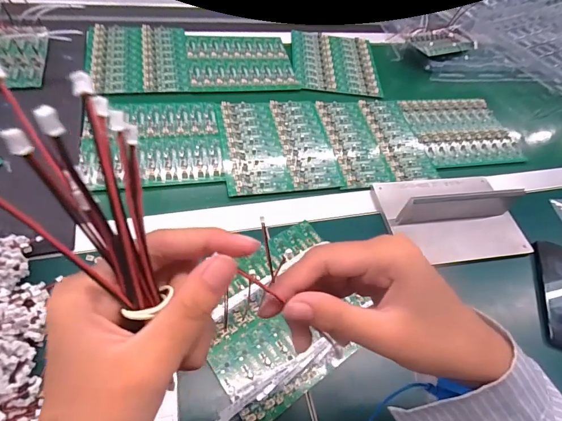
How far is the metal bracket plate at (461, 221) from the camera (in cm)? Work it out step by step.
Edge pixels: (375, 202), (523, 190)
True span ≈ 21.1 cm
Apparent span = √((523 - 375)² + (202 - 190)²) = 148 px
Focal length ≈ 360 px
Depth = focal length × true span / apparent span = 360 × 21.1 / 148 = 51.3 cm
